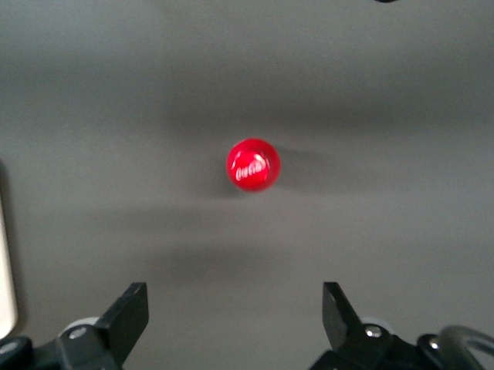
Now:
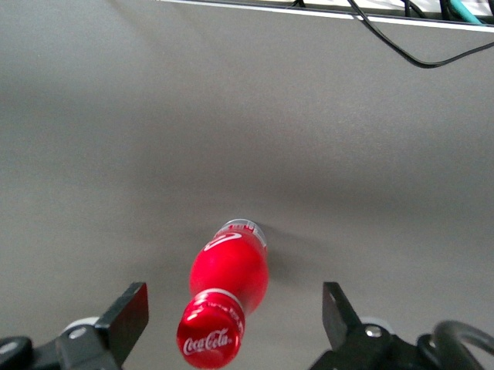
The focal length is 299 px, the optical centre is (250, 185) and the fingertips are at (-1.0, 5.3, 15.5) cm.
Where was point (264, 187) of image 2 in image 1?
[270, 116]
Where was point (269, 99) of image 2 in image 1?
[264, 44]
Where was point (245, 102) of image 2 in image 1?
[246, 49]
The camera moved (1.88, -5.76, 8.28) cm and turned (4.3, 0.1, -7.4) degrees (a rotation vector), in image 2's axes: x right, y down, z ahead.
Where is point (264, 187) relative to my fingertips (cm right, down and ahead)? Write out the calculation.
In image 1: (270, 116)
Lens distortion: small
Corrected for the turn = (270, 116) rotated by (-4.3, -0.1, 7.4) degrees = (276, 142)
Disparity in y = 142 - 187 = -45 px
Pixels from centre = 142 - 185 = -43 px
Depth = (focal length * move down - pixels from centre * move ahead) / disparity = (299 * (-5.76) - (-43) * 8.28) / (-45) = (-1722.24 - (-356.04)) / (-45) = -1366.2 / (-45) = 30.4 cm
Right of the camera = (x - centre x) * depth / focal length = (264 - 250) * 30.4 / 299 = 1.4 cm
Down from the camera = (y - centre y) * depth / focal length = (187 - 185) * 30.4 / 299 = 0.2 cm
From the fingertips = (right, down, depth) - fingertips = (1.4, 0.2, 30.4) - (-1.0, 5.3, 15.5) = (2.4, -5.1, 14.9) cm
Between the fingers? no
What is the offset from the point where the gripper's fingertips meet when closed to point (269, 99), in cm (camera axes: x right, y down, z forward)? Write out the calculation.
In image 1: (264, 44)
Lens distortion: small
Corrected for the turn = (264, 44) rotated by (-4.3, -0.1, 7.4) degrees = (279, 73)
Disparity in y = 73 - 99 = -26 px
Pixels from centre = 73 - 185 = -112 px
Depth = (focal length * move down - pixels from centre * move ahead) / disparity = (299 * (-5.76) - (-112) * 8.28) / (-26) = (-1722.24 - (-927.36)) / (-26) = -794.88 / (-26) = 30.6 cm
Right of the camera = (x - centre x) * depth / focal length = (269 - 250) * 30.6 / 299 = 1.9 cm
Down from the camera = (y - centre y) * depth / focal length = (99 - 185) * 30.6 / 299 = -8.8 cm
From the fingertips = (right, down, depth) - fingertips = (1.9, -8.8, 30.6) - (-1.0, 5.3, 15.5) = (2.9, -14.1, 15.1) cm
Between the fingers? no
